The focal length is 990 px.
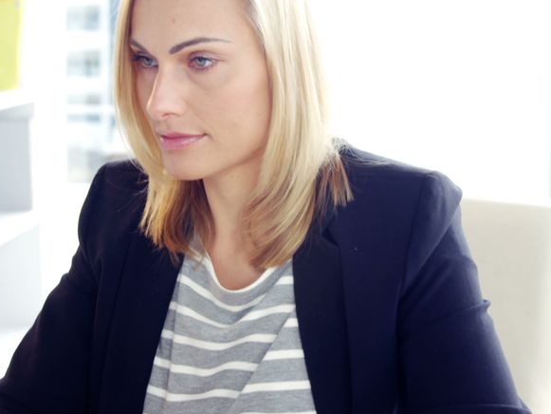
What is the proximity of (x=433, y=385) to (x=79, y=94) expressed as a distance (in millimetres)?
3430

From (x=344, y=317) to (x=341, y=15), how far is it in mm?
2951

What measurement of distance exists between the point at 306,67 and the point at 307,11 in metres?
0.08

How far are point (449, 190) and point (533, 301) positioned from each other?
22 centimetres

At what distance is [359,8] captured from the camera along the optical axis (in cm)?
399

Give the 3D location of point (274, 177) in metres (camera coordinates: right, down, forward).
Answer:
(0.00, -0.04, 1.28)

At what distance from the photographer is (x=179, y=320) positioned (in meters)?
1.28

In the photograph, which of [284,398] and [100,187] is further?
[100,187]

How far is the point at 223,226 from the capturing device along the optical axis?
1347 mm

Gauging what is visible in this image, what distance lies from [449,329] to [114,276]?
448 millimetres

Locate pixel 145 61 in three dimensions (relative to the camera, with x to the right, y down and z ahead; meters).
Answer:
(-0.16, -0.18, 1.25)

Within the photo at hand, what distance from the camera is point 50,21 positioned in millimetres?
2767

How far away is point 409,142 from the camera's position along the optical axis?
415 centimetres

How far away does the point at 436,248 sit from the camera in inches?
47.3

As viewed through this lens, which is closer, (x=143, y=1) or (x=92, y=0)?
(x=143, y=1)

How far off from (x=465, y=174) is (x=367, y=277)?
303 centimetres

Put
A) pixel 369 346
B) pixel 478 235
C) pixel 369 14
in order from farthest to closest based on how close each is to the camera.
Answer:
pixel 369 14
pixel 478 235
pixel 369 346

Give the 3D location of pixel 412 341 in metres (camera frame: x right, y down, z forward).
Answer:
(0.16, 0.16, 1.17)

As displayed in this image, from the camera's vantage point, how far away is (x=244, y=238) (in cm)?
131

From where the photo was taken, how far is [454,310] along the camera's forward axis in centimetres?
116

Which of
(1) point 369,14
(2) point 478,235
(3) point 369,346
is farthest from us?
(1) point 369,14

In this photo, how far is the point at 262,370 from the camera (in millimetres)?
1204

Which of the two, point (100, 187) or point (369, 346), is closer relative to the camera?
point (369, 346)
